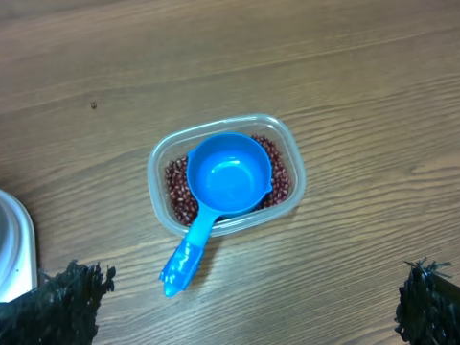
What distance along the pointing axis separates the jaws from the bowl at column 256, row 124 in meters? A rough figure will do.

0.27 metres

Gripper pointing at the bowl at column 256, row 124 with under 0.01 metres of offset from its axis? Return a boolean.

False

Of the small blue scoop at column 229, row 163 and the white scale at column 10, row 279, which do my fingertips lie closer to?

The small blue scoop

